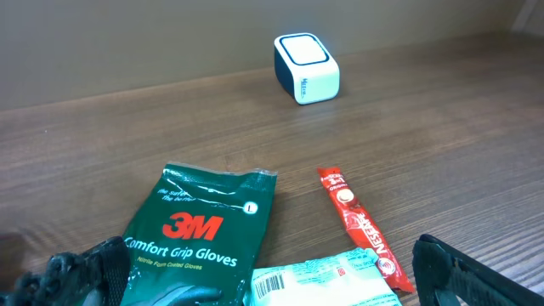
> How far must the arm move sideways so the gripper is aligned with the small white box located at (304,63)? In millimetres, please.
53 to the right
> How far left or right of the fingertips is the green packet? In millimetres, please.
73 to the left
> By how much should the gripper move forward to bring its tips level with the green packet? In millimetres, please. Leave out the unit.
123
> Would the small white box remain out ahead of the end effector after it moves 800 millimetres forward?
No
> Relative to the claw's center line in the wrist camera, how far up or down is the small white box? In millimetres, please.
4 up
